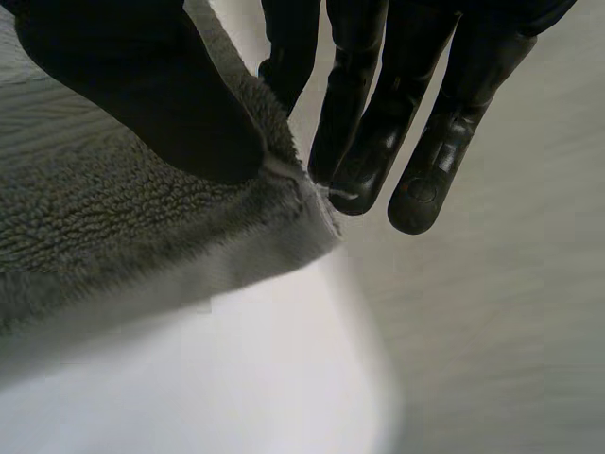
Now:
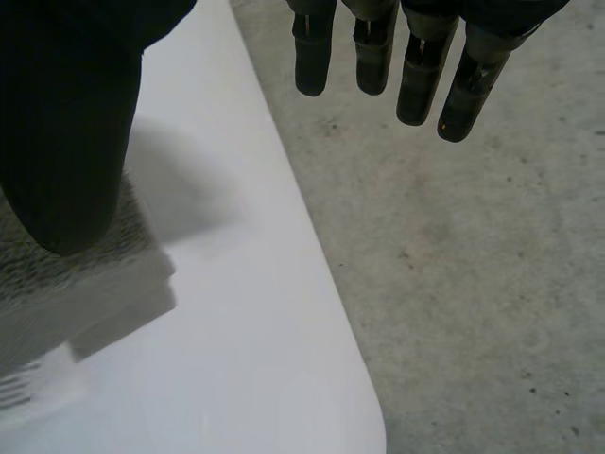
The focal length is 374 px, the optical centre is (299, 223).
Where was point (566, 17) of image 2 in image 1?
[572, 31]
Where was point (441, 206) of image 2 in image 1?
[463, 211]
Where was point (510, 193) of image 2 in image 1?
[527, 197]
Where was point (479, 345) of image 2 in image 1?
[506, 337]
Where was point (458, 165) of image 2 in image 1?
[475, 173]
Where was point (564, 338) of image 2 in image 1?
[591, 334]
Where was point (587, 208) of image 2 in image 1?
out of view
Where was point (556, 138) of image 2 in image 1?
[569, 145]
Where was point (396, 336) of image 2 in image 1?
[429, 325]
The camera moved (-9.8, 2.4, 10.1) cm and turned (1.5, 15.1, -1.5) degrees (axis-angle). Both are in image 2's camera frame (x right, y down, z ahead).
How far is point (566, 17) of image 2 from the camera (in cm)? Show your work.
Match in image 1: (572, 31)
Lens distortion: small
With the camera's turn undone = (572, 31) rotated by (-1.5, -15.1, 1.5) degrees = (445, 73)
Parallax in x = 445 − 566 = -121 px
Pixels from centre = 445 − 299 = 146 px
Depth = (focal length × move right − pixels from centre × move ahead) / parallax = (374 × (-9.8) − 146 × 10.1) / (-121) = (-3665.2 − 1474.6) / (-121) = -5139.8 / (-121) = 42.5 cm
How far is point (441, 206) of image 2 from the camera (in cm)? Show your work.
Match in image 1: (463, 211)
Lens distortion: small
With the camera's turn undone = (463, 211) rotated by (-1.5, -15.1, 1.5) degrees = (355, 224)
Parallax in x = 355 − 441 = -86 px
Pixels from centre = 355 − 299 = 56 px
Depth = (focal length × move right − pixels from centre × move ahead) / parallax = (374 × (-9.8) − 56 × 10.1) / (-86) = (-3665.2 − 565.6) / (-86) = -4230.8 / (-86) = 49.2 cm
